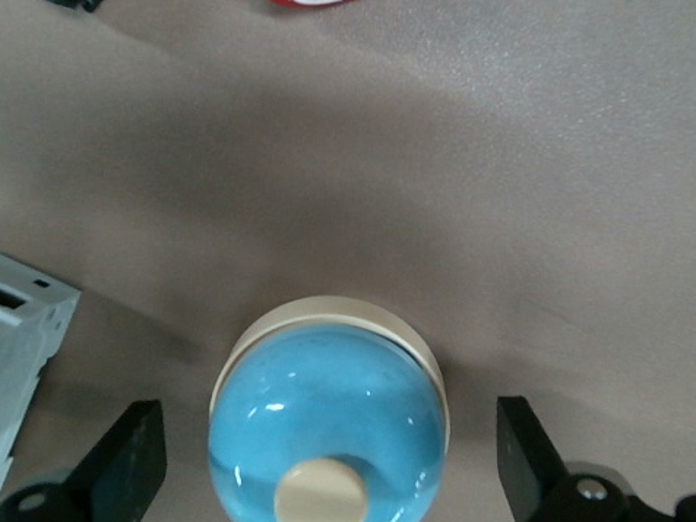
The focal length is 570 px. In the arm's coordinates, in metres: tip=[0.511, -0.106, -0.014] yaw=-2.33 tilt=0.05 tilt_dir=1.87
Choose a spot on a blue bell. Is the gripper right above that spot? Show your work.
Blue bell: pixel (328, 427)
Where the gripper would land: (329, 408)
Error right in the picture ≈ 0.004 m
Error up in the picture ≈ 0.018 m, ignoring height (the point only appears below the landing spot because of the viewpoint)
Picture right, in the arm's axes = (cos(yaw), sin(yaw)) = (cos(-2.33), sin(-2.33)) = (-0.688, -0.725)
Picture up, in the arm's axes = (-sin(yaw), cos(yaw)) = (0.725, -0.688)
Move = error right × picture right + error up × picture up = 0.004 × (-0.688, -0.725) + 0.018 × (0.725, -0.688) = (0.010, -0.015) m
Goal = tip + move = (0.511, -0.106) + (0.010, -0.015) = (0.521, -0.121) m
Length of the move = √(0.010² + (-0.015)²) = 0.018 m
Lined up (within 0.02 m)? 0.018 < 0.02, so yes
